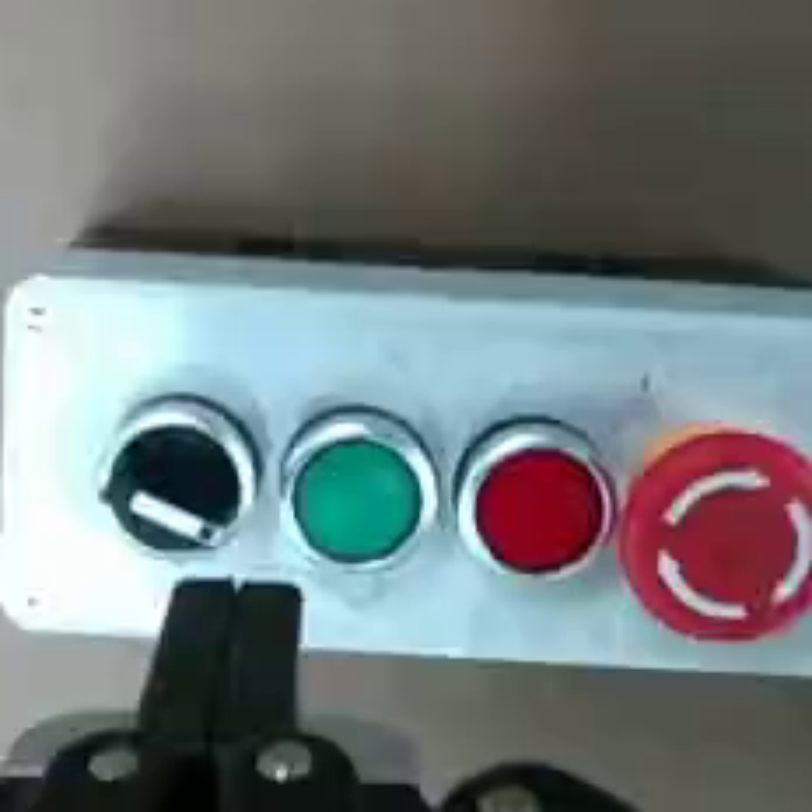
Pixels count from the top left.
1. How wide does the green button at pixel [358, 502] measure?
23mm
